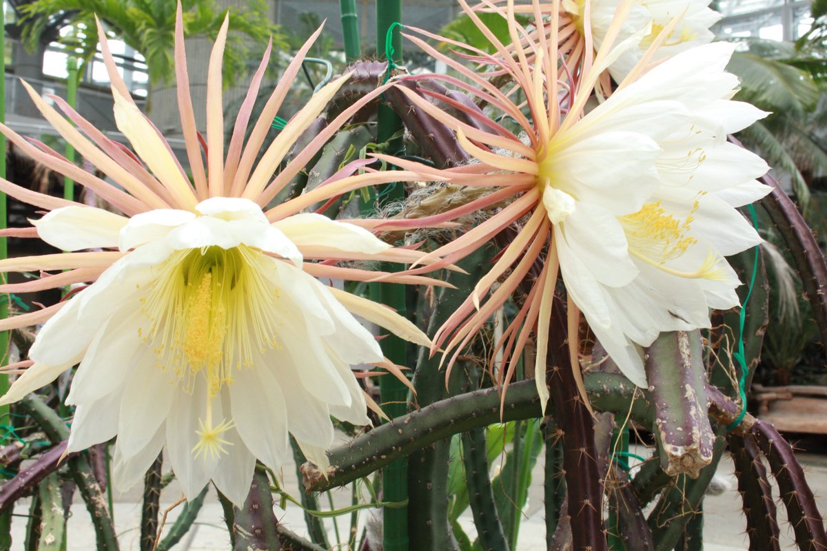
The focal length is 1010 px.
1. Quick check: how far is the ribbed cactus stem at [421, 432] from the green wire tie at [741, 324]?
Around 23.9cm
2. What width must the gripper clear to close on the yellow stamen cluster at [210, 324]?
Around 7.1cm
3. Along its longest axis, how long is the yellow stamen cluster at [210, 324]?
Around 11.4cm
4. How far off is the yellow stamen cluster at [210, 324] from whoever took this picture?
Around 55.2cm
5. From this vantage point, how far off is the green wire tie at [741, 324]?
Around 71.5cm
